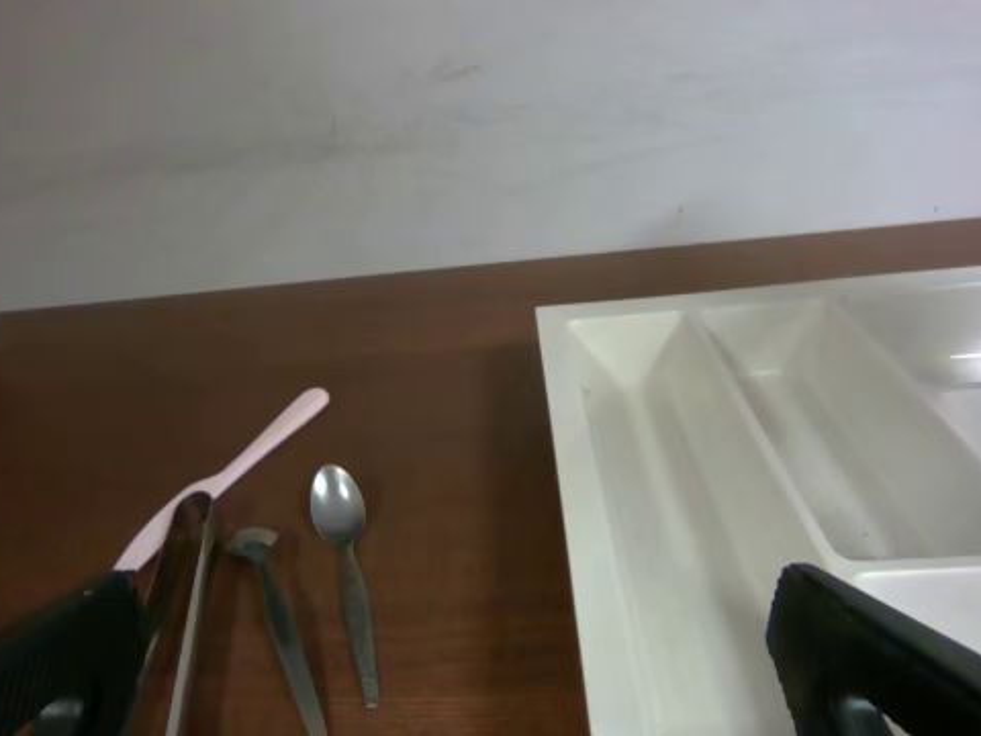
The white tray at pixel (783,418) lands on which side, left or right, if the image is flipped top-to-bottom?
1. left
2. right
2.

Which side edge of the image is the white tray at pixel (783,418) close to, left or right?
1. left
2. right
2.

If the image were rotated a full 360 degrees, which side would the spoon at pixel (334,491) be on, left or right?
1. left
2. right
1.

